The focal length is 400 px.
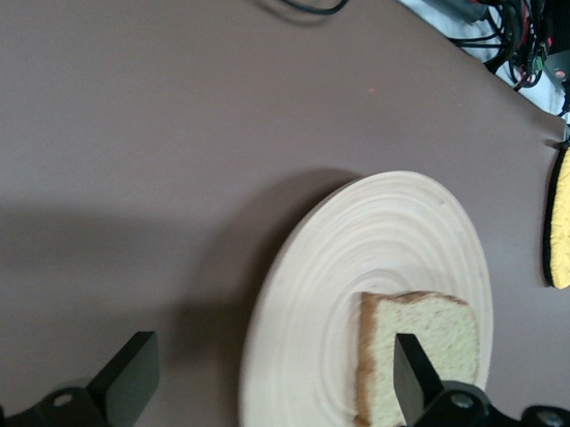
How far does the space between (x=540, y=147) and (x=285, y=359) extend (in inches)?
21.24

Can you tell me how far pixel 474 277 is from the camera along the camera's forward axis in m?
0.41

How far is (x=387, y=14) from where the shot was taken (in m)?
0.38

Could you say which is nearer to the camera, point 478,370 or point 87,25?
point 87,25

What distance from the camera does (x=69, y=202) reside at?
22.5cm

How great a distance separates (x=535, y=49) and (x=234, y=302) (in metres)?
0.55

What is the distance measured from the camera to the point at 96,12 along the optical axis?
232 mm

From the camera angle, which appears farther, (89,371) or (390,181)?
(390,181)

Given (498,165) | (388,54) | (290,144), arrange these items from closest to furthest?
(290,144), (388,54), (498,165)

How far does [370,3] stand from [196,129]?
22.3cm

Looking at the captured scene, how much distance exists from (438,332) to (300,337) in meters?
0.15

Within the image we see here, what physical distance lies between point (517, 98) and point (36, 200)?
588 millimetres

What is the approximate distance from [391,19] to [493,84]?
0.685 ft

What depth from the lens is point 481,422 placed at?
0.316 feet

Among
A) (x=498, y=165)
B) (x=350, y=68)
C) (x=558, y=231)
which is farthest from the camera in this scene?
(x=558, y=231)

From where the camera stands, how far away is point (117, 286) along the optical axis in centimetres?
24.0

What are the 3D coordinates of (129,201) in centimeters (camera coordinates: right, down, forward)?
(-9.3, -0.8, 24.4)

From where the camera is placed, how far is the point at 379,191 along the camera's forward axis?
1.061 feet

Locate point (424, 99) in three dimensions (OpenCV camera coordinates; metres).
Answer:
(0.149, -0.121, 0.418)

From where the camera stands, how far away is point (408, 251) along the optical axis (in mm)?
373

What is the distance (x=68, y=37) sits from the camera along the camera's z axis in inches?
8.79

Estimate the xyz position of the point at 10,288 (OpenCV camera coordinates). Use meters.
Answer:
(-0.140, 0.038, 0.209)

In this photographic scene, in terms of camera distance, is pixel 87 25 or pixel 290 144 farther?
pixel 290 144
